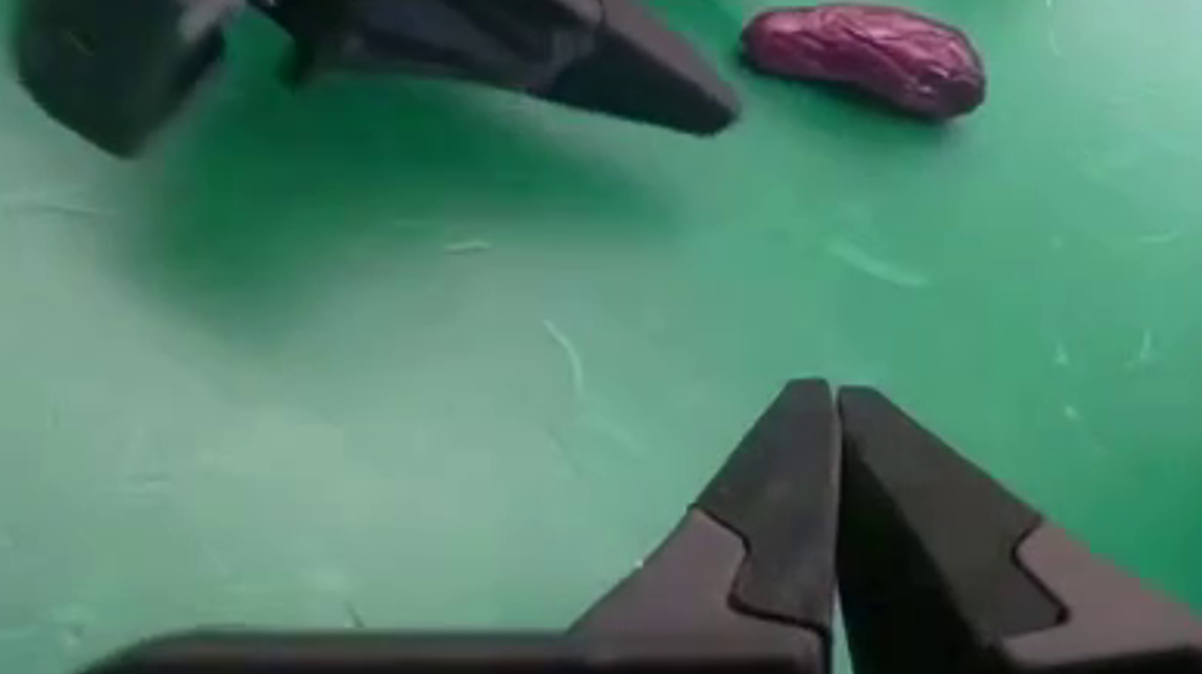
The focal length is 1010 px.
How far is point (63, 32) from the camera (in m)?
0.13
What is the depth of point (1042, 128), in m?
0.26
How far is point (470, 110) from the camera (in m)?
0.21
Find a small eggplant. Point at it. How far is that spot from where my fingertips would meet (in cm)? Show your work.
Where the fingertips would meet: pixel (846, 416), depth ≈ 10.9 cm
Small eggplant: pixel (877, 51), depth ≈ 23.0 cm
Forward = object depth − fingertip depth = 23.0 − 10.9 = 12.1 cm
Right of the fingertips ≈ 1.9 cm
Down from the fingertips ≈ -6.3 cm
Total distance = √(forward² + right² + down²) = √(12.1² + 1.9² + (-6.3)²) = 13.8 cm
